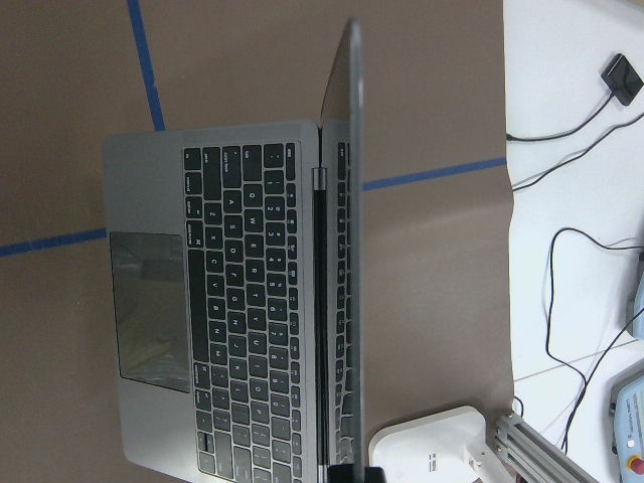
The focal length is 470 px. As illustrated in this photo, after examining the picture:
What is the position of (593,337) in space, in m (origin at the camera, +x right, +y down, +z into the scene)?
(0.488, 0.170, 0.839)

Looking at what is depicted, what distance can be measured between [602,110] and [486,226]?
0.33 meters

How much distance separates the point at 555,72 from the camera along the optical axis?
69.2 cm

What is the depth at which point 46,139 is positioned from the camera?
16.73 inches

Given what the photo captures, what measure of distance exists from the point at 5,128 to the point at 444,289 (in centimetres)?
49.9

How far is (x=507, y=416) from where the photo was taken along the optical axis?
2.172ft

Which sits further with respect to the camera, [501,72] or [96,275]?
[501,72]

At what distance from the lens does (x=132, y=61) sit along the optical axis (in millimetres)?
431

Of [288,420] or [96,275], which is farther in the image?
[96,275]

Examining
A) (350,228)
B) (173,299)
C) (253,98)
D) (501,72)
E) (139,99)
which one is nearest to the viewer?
(350,228)

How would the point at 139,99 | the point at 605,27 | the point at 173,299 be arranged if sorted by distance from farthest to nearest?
1. the point at 605,27
2. the point at 139,99
3. the point at 173,299

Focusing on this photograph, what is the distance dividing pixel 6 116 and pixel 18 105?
0.047 ft

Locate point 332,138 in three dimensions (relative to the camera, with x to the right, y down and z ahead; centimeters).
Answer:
(0.5, -4.9, 21.7)

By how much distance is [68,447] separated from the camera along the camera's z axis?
493mm

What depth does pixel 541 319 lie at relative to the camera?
79.2cm

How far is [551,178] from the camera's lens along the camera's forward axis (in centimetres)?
73.4

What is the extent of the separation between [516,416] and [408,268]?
286 millimetres

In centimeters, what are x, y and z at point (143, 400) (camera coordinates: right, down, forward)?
(-13.8, 12.1, 36.0)

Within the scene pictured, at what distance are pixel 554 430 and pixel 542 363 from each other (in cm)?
14.6

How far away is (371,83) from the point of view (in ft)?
1.65

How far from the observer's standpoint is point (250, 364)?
308 mm

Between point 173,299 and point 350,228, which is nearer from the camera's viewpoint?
point 350,228

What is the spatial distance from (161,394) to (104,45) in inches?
12.24
